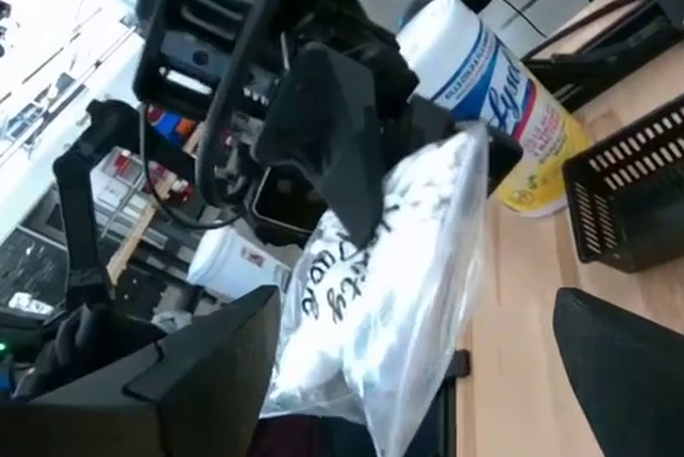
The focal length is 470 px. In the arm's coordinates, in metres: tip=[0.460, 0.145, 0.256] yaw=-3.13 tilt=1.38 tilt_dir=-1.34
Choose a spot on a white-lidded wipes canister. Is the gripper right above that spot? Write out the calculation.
White-lidded wipes canister: pixel (478, 83)
Spot straight below the gripper: below the picture
Error right in the picture ~ 0.004 m
Error up in the picture ~ 0.295 m
Picture right, in the arm's axes = (cos(yaw), sin(yaw)) = (cos(-3.13), sin(-3.13)) = (-1.000, -0.012)
Picture up, in the arm's axes = (-sin(yaw), cos(yaw)) = (0.012, -1.000)
Move = error right * picture right + error up * picture up = 0.004 * (-1.000, -0.012) + 0.295 * (0.012, -1.000) = (0.000, -0.295) m
New position = tip + move = (0.460, 0.145) + (0.000, -0.295) = (0.460, -0.150) m
Length of the move = sqrt(0.000**2 + (-0.295)**2) = 0.295 m
Lined up (within 0.02 m)? 0.295 >= 0.02, so no
